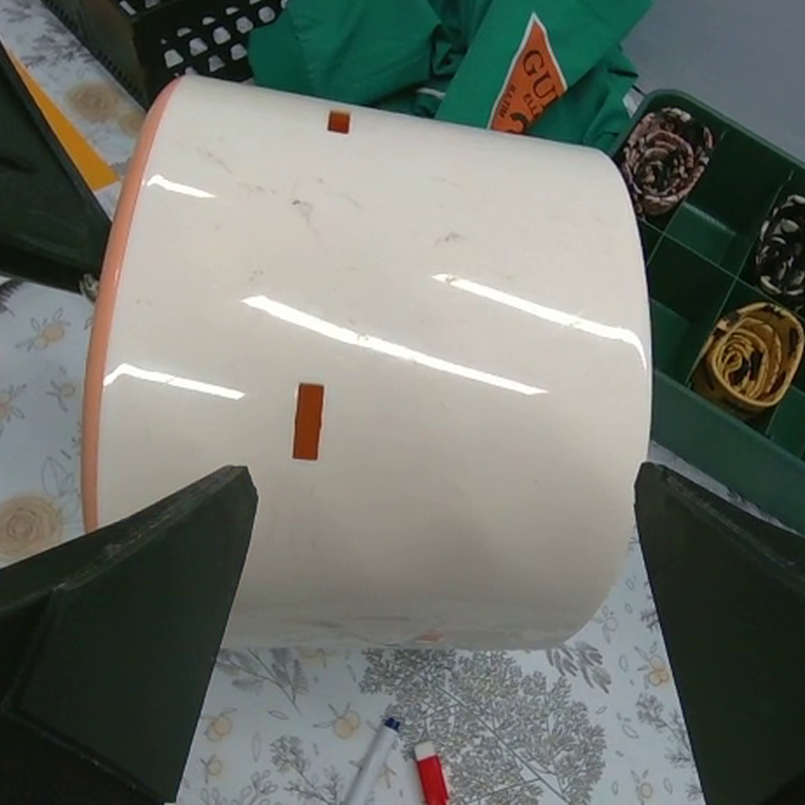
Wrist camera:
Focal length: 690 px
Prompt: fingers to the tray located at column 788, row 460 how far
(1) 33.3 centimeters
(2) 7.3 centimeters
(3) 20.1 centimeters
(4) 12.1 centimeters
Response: (1)

